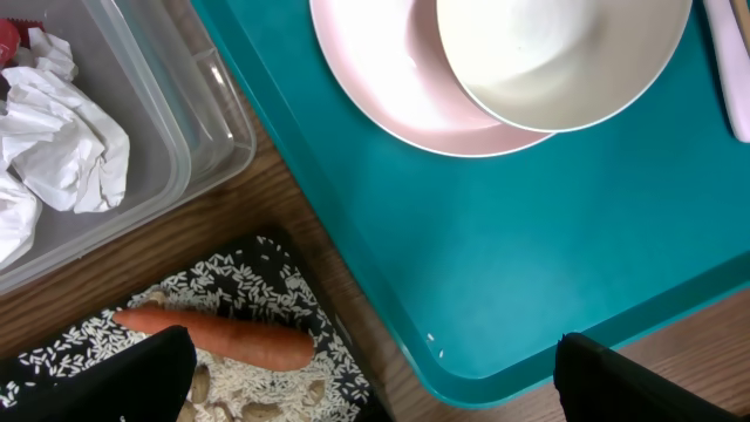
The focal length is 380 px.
(1) What is the vertical displacement of the carrot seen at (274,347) from the gripper axis in the gripper frame (inches)? Answer in a sentence.
Solution: That's 4.5 inches down, gripper frame.
(2) In this wrist-cam shot, is the carrot on the left or the right side of the fingers? Tell me briefly.
Solution: Left, I think.
(3) Ignoring left-right and up-down, how far ahead of the fingers along the tool axis is the carrot (inches)? Tell me briefly.
Solution: Around 4.4 inches forward.
